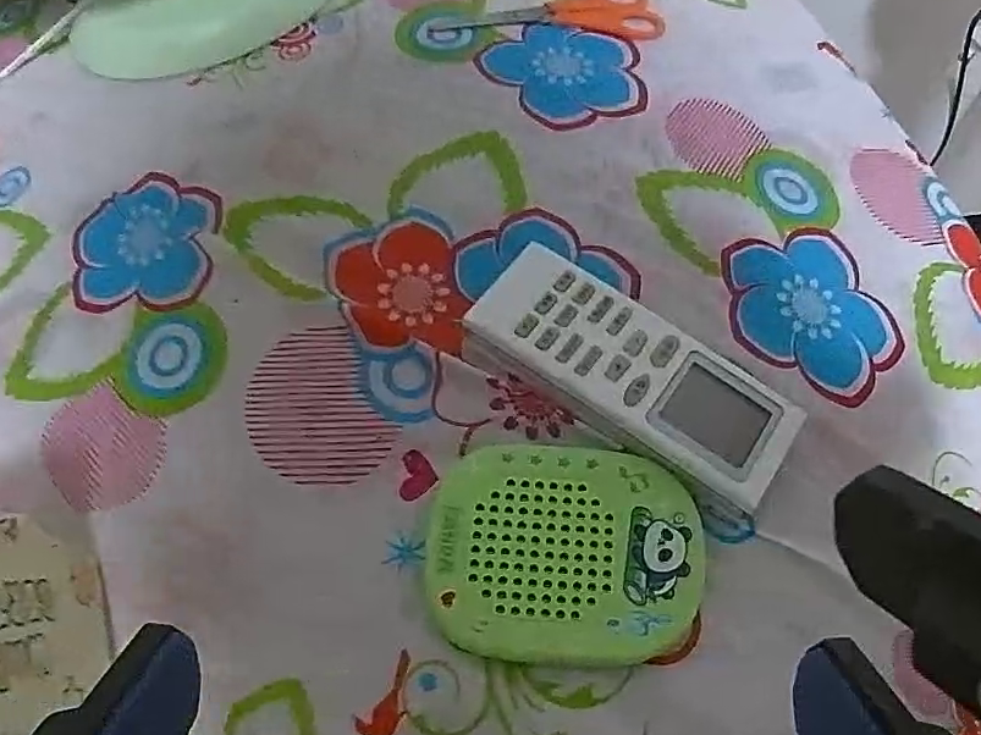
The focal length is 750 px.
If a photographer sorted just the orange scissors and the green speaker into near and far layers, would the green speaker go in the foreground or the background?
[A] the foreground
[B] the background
A

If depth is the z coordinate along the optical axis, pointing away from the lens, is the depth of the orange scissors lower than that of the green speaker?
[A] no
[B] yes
A

